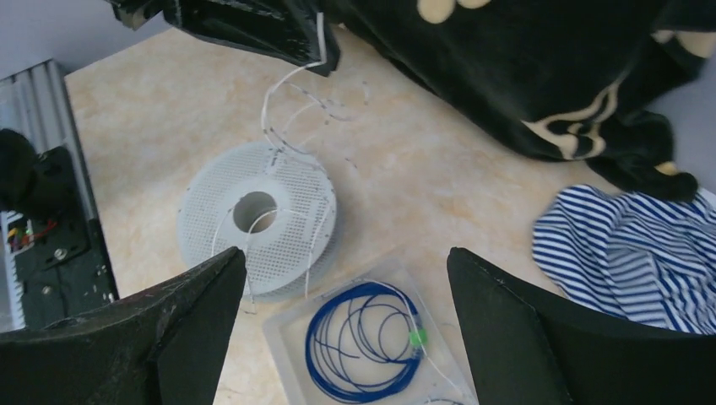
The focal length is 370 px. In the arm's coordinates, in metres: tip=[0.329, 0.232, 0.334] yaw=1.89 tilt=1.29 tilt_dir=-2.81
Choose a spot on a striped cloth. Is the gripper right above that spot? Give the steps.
Striped cloth: at (625, 246)
Going straight down, the gripper lands at: (368, 330)
Error right in the picture: about 0.291 m
Error up in the picture: about 0.082 m
Picture right, in the arm's axes = (cos(yaw), sin(yaw)) = (cos(1.89), sin(1.89)) = (-0.314, 0.949)
Picture up, in the arm's axes = (-sin(yaw), cos(yaw)) = (-0.949, -0.314)
Move = error right * picture right + error up * picture up = 0.291 * (-0.314, 0.949) + 0.082 * (-0.949, -0.314) = (-0.169, 0.250) m
Target = tip + move = (0.329, 0.232) + (-0.169, 0.250) = (0.160, 0.482) m
Length of the move = sqrt((-0.169)^2 + 0.250^2) = 0.302 m
Lined up (within 0.02 m)? 0.302 >= 0.02, so no
